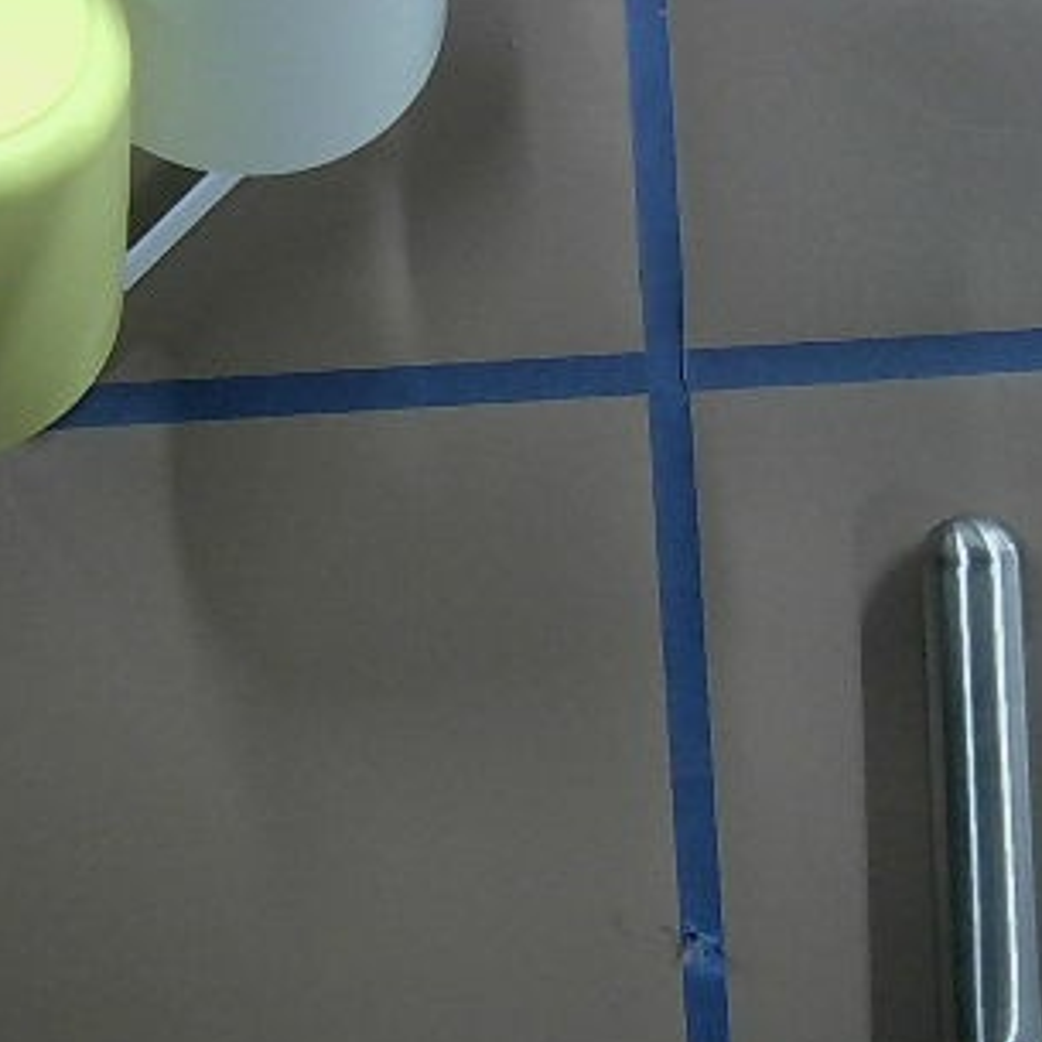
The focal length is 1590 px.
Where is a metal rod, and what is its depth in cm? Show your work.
Pixel: (975, 623)
Opposite edges: (951, 916), (1037, 912)
Apparent span = sqrt((1037 - 951)**2 + (916 - 912)**2) = 86 px
Physical span ~ 1.9 cm
Distance from the camera = focal length * physical span / apparent span = 1590 * 1.9 / 86 = 35.1 cm
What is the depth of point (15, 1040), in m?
0.364
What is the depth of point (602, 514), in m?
0.368
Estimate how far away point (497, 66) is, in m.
0.369
